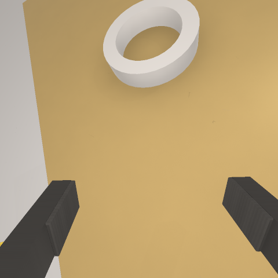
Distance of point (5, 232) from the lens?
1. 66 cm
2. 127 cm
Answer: 2.
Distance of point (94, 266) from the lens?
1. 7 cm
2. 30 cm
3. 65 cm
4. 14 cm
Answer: 4.
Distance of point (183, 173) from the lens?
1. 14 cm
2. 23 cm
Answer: 1.
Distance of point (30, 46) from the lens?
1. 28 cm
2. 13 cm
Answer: 1.
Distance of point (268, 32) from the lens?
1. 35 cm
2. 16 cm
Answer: 2.
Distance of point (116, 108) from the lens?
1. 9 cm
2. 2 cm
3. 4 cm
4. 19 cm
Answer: 4.
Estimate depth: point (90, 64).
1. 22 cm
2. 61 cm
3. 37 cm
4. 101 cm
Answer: 1.
